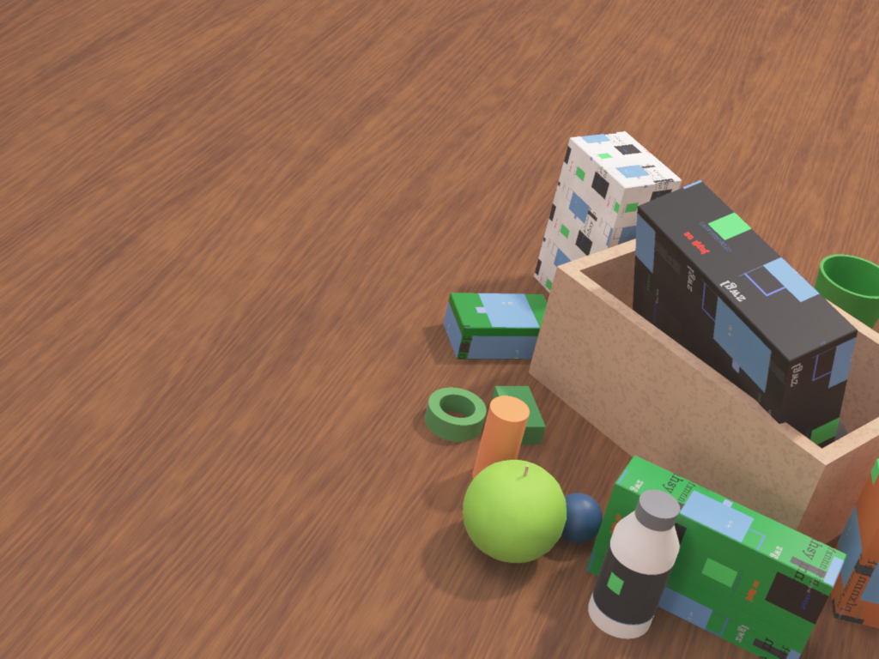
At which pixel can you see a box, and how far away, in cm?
[731, 565], 105.1 cm

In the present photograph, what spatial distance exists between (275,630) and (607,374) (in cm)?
39.2

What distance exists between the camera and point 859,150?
185.0 cm

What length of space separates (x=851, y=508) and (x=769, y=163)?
2.239ft

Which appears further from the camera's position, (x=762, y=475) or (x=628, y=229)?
(x=628, y=229)

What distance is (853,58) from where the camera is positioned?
210.7 centimetres

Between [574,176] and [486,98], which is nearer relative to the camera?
[574,176]

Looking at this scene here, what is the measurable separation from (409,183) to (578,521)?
0.567 metres

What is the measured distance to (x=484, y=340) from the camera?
1.313m

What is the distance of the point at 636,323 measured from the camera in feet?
3.947

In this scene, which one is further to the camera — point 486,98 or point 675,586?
point 486,98

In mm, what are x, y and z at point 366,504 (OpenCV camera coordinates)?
(-59, 141, 1138)

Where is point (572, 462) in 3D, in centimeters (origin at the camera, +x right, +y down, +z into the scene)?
(11.5, 11.6, 122.7)

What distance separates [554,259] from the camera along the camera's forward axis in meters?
1.420

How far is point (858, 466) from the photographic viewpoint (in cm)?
114.5

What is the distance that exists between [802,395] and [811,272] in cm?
49.0

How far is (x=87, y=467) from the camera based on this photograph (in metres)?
1.116

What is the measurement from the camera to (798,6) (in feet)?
7.368
